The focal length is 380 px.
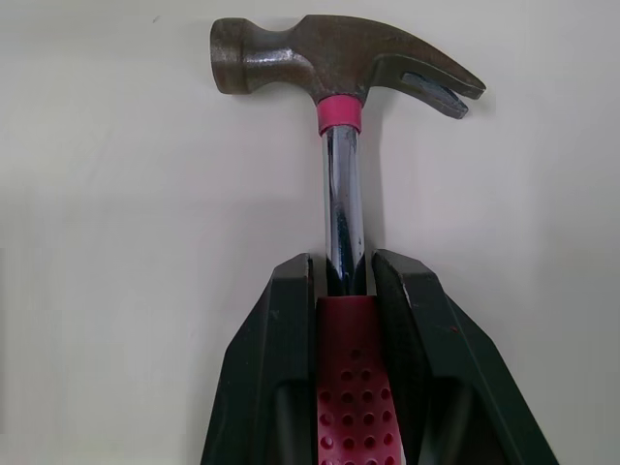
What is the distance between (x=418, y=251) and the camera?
0.103 m

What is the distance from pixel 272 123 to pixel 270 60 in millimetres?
17

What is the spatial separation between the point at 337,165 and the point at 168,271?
0.052 m

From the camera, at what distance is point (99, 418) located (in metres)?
0.094

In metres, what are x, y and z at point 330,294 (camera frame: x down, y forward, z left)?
(0.014, 0.091, -0.005)

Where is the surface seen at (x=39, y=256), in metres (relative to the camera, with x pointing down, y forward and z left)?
(0.005, 0.099, 0.071)

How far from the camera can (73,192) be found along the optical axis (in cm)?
10.2

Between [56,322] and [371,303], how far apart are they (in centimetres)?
7.9

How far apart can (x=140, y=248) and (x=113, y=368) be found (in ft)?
0.101

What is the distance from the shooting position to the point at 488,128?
10.7 cm

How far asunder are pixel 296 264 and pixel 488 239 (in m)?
0.056

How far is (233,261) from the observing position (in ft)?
0.331

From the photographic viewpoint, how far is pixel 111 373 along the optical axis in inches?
3.74

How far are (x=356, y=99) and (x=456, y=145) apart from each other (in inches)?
1.30

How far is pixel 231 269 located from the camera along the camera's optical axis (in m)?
0.101

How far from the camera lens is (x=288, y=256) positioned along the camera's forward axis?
0.333ft

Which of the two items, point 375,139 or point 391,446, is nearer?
point 391,446

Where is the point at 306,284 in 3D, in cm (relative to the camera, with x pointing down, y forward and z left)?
(0.9, 7.3, 0.1)

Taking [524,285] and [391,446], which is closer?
[391,446]

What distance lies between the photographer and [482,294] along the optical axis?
0.102m
